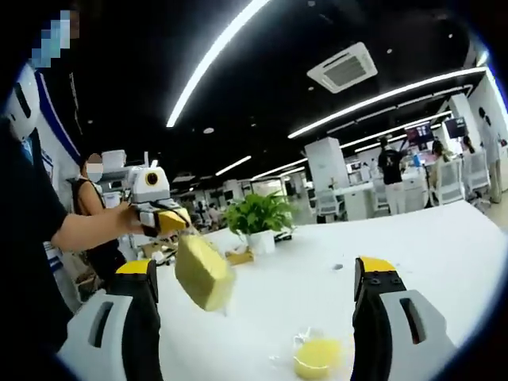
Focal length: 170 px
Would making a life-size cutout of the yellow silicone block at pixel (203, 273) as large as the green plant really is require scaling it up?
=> Yes.
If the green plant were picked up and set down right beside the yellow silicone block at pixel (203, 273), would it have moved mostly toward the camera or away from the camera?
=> Toward the camera.
